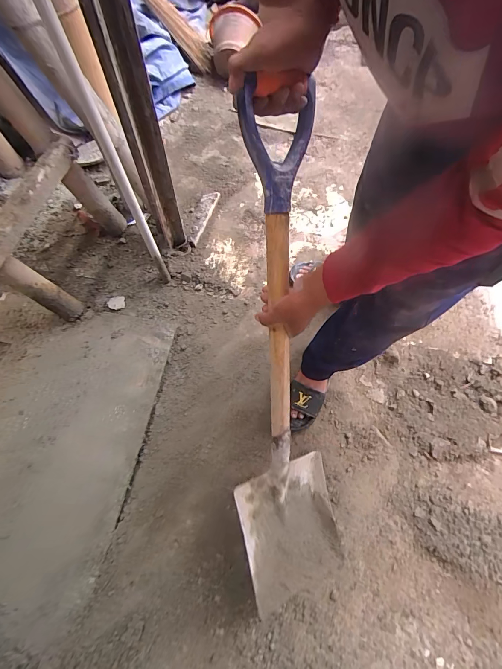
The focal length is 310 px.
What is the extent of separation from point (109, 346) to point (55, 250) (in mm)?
404

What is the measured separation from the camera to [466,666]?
70.2 cm

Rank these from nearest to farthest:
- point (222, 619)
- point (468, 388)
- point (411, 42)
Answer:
point (411, 42) < point (222, 619) < point (468, 388)

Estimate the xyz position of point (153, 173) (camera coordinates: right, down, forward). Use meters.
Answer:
(-0.248, -0.412, 0.797)

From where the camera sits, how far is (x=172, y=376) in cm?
93.9

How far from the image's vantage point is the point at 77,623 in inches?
27.56

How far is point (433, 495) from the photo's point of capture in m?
0.852

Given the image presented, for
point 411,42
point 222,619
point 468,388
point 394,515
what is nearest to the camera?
point 411,42

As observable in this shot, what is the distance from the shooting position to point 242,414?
0.891 meters

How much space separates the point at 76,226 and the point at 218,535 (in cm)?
106.6

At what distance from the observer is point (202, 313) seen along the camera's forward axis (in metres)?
1.015

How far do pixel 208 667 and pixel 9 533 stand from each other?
0.551 meters

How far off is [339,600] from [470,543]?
0.373 m

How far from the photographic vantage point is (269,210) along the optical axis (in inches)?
18.00

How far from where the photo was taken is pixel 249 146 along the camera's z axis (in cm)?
42.6

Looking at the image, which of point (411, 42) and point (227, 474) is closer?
point (411, 42)

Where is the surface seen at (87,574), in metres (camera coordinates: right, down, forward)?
(-0.388, 0.569, 0.741)

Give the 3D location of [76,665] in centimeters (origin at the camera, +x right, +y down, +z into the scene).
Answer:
(-36.7, 69.8, 65.8)

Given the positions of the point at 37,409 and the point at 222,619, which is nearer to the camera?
the point at 222,619

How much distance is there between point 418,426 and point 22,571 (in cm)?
108.4

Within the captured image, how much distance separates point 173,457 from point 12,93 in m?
0.951

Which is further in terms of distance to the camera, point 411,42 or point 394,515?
point 394,515

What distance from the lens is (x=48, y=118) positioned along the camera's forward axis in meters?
1.104
